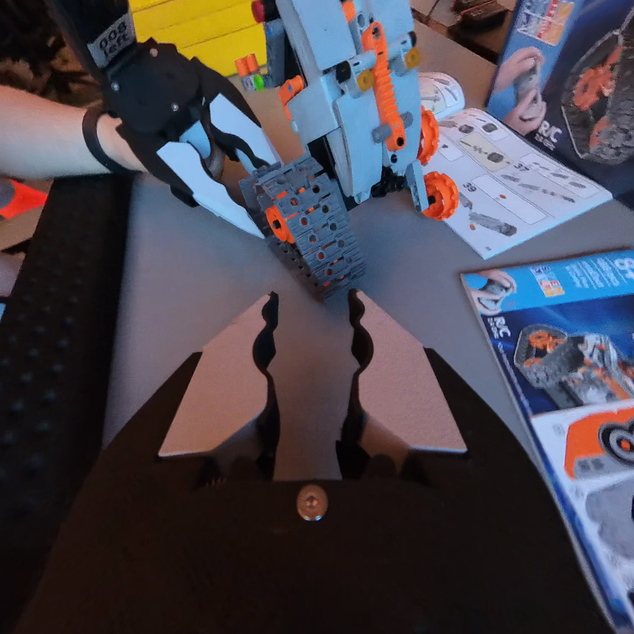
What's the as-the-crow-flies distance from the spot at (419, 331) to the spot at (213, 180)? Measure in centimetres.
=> Best guess: 20.1 cm.
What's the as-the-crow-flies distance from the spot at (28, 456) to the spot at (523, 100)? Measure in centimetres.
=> Best guess: 49.2 cm.
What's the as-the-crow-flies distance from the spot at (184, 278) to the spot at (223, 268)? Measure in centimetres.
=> Best guess: 3.8 cm.
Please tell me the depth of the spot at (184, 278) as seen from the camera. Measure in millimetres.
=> The spot at (184, 278) sits about 250 mm away.
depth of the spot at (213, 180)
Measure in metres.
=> Somewhere near 0.217 m.
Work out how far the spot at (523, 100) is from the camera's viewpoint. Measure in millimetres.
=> It's 256 mm away.
